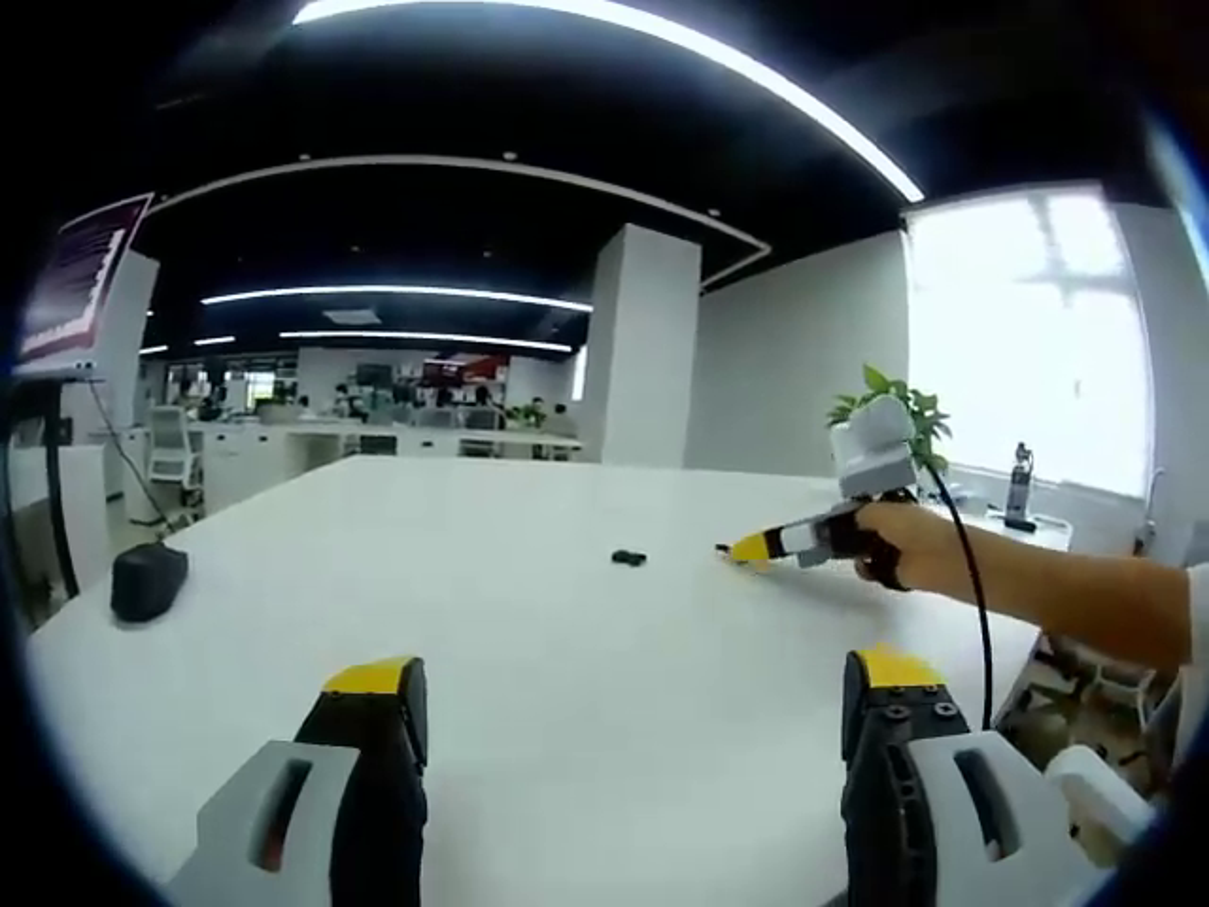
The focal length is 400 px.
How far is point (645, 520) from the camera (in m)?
0.511
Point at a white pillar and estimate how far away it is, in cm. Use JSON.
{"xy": [648, 273], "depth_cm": 297.9}
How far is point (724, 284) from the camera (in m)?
3.640
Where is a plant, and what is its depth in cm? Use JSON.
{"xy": [920, 405], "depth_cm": 82.5}
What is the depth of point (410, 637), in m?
0.183
